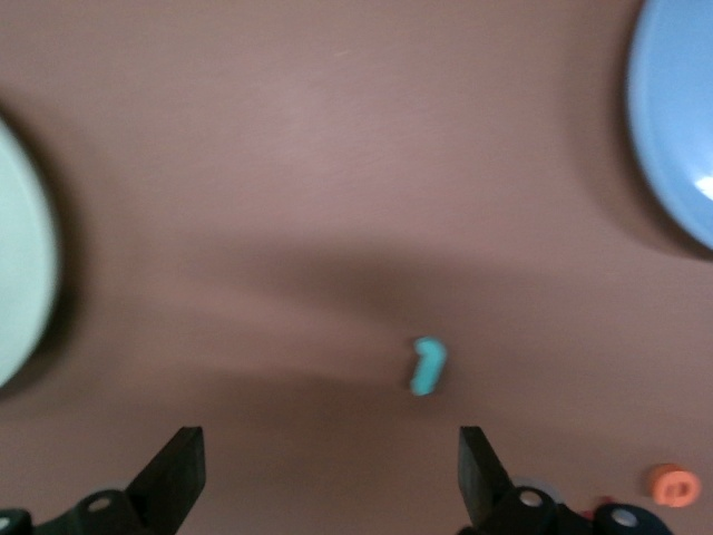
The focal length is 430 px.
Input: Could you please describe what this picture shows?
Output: The picture shows a brownish surface holding a small teal object and a small orange object, with a pale green round item and a blue round item partly visible at the sides and black gripper fingers at the bottom.
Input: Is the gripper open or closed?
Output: The gripper is open.
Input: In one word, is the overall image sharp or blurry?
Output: Blurry
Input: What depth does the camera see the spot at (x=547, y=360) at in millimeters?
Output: That's 255 millimetres.
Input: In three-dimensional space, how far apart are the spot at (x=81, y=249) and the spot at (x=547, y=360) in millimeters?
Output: Best guess: 276 millimetres.
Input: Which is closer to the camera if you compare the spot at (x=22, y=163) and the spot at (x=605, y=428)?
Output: Closer: the spot at (x=22, y=163)
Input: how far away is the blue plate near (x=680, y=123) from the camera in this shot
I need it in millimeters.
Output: Close to 221 millimetres.
